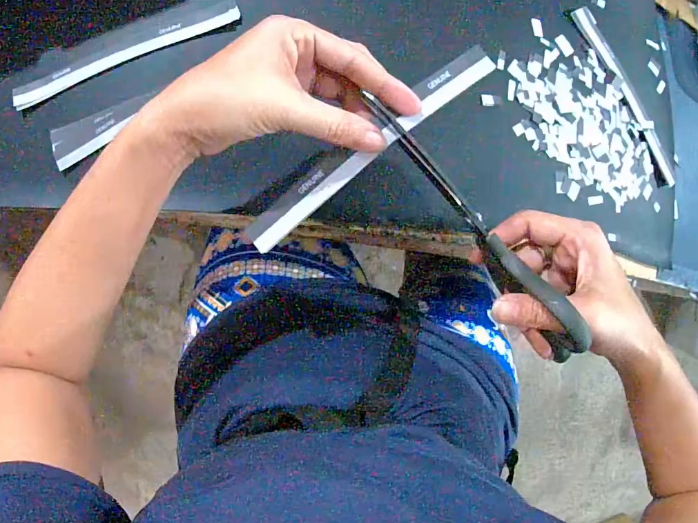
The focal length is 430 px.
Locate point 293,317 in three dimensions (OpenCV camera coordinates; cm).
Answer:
(-4.9, 5.0, 37.5)

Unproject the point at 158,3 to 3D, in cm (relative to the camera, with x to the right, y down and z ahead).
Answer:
(-14.6, -22.0, 27.9)

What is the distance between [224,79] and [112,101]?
159mm

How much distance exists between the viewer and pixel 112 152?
19.0cm

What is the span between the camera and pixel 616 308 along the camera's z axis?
20.4 centimetres

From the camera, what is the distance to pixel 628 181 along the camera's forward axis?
13.80 inches

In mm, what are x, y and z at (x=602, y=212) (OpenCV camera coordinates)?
(243, -49, 349)

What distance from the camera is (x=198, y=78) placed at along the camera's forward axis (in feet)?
0.618

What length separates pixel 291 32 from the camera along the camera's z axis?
196 mm

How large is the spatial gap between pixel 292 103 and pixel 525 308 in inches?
6.26

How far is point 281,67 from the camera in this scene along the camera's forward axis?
197mm

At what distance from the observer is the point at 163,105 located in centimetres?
18.8

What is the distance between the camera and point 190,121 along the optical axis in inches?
7.54

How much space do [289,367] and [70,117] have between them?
27.8 centimetres

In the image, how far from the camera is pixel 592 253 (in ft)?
0.728
